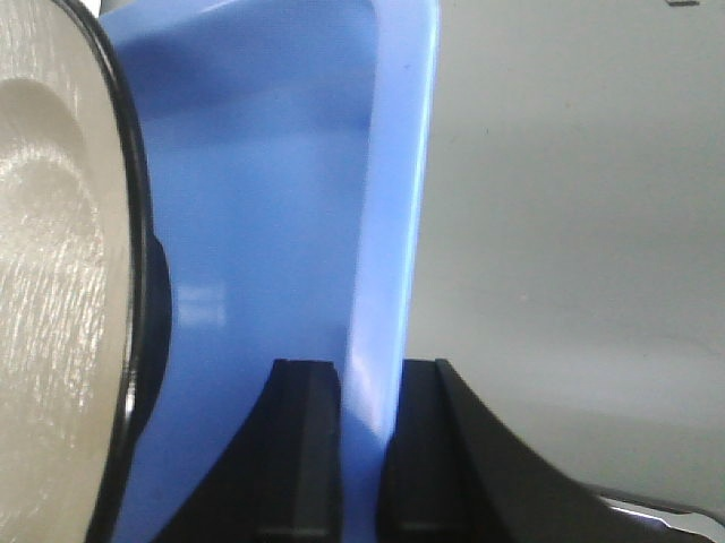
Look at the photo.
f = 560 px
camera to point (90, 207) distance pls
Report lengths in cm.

15.1cm from the camera.

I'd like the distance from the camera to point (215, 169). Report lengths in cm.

Approximately 20.8cm.

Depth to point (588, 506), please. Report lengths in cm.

That's 6.6cm.

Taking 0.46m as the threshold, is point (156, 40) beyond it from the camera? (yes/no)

no

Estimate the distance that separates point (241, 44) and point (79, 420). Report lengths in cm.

It's about 11.5cm.

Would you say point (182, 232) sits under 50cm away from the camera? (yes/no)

yes

